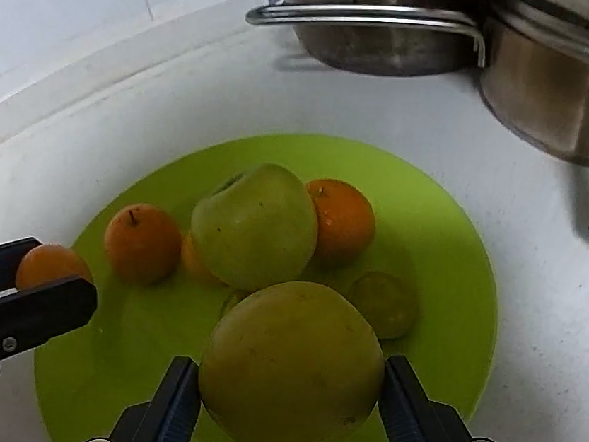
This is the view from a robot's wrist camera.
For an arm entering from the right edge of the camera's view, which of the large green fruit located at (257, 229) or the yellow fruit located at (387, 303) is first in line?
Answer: the yellow fruit
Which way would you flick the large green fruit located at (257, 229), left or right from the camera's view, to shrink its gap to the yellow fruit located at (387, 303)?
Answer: right
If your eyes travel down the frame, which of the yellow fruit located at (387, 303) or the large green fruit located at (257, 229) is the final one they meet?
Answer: the yellow fruit
